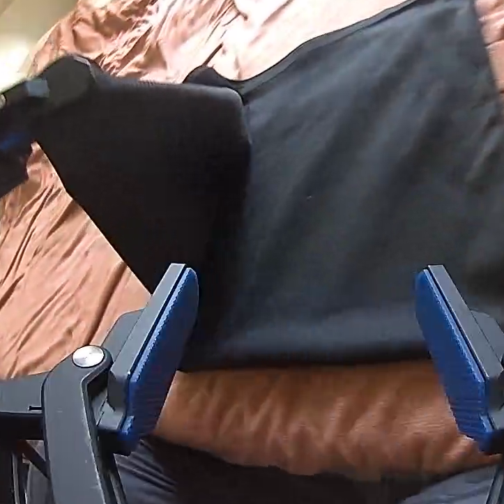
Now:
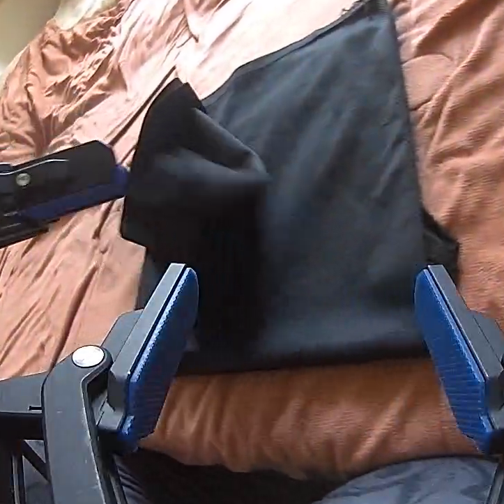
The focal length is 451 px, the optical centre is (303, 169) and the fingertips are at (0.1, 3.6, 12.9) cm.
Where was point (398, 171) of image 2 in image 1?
[494, 154]
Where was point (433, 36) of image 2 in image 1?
out of view
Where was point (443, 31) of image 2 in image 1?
out of view
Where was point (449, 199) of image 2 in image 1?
out of view
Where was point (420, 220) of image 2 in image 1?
out of view
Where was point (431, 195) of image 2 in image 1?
out of view
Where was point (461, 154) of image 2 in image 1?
out of view
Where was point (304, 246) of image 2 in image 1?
[384, 233]
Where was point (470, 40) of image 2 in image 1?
out of view
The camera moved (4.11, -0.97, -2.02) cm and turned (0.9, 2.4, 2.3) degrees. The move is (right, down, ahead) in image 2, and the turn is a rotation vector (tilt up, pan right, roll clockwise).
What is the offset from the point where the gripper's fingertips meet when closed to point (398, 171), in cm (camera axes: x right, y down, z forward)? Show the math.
In image 1: (494, 154)
Lens distortion: too large to triangulate
Estimated depth: about 26.6 cm
Right of the camera = (x - centre x) * depth / focal length = (398 - 303) * 26.6 / 451 = 5.6 cm
Down from the camera = (y - centre y) * depth / focal length = (171 - 169) * 26.6 / 451 = 0.1 cm
Offset = (right, down, depth) - fingertips = (5.6, 0.1, 26.6) - (0.1, 3.6, 12.9) = (5.5, -3.5, 13.7) cm
Between the fingers? no
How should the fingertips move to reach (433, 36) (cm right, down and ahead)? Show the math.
In image 1: out of view, so can't triangulate
Estimated depth: about 31.8 cm
Right of the camera: about 9.7 cm
Down from the camera: about -10.0 cm
Offset = (right, down, depth) - fingertips = (9.7, -10.0, 31.8) - (0.1, 3.6, 12.9) = (9.6, -13.6, 18.9) cm
Between the fingers? no
